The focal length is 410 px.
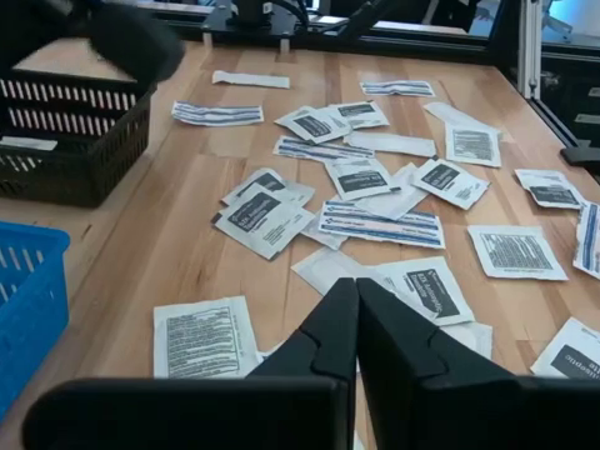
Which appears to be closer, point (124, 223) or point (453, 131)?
point (124, 223)

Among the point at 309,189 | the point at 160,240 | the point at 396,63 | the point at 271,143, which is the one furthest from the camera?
the point at 396,63

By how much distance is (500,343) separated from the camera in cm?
21.9

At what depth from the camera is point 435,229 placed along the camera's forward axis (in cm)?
29.1

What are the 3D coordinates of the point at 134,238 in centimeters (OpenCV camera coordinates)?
(-11.0, 0.9, 27.4)

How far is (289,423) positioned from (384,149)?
358mm

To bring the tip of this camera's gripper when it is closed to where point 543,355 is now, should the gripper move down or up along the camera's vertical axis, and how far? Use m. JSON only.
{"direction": "down", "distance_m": 0.051}

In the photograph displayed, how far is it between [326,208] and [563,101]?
0.498 meters

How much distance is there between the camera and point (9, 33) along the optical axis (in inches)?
8.79

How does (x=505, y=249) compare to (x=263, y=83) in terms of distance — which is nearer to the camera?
(x=505, y=249)

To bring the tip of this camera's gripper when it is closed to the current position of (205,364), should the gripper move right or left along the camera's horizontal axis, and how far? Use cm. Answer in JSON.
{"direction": "left", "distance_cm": 6.3}

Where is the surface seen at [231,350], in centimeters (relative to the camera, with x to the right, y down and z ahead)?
(-3.5, 6.5, 21.0)

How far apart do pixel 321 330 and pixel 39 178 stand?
27.0 centimetres

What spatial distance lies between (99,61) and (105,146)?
0.296 meters

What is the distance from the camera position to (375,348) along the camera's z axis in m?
0.080

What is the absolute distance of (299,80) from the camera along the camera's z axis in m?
0.492

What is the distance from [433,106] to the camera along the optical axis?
45.2 cm

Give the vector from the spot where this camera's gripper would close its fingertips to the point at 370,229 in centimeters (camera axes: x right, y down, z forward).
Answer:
(3.5, -1.7, 17.8)

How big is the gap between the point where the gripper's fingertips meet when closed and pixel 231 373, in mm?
117

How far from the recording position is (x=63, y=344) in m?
0.211

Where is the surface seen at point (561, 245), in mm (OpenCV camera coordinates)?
(192, 15, 284)

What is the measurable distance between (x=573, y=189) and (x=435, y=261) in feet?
0.561

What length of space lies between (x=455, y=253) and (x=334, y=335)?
0.227 m

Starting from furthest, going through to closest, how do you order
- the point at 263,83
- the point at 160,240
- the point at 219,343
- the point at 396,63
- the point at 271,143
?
the point at 396,63 > the point at 263,83 > the point at 271,143 > the point at 160,240 > the point at 219,343

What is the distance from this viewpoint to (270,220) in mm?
290

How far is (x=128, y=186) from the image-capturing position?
315 mm

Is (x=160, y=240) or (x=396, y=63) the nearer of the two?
(x=160, y=240)
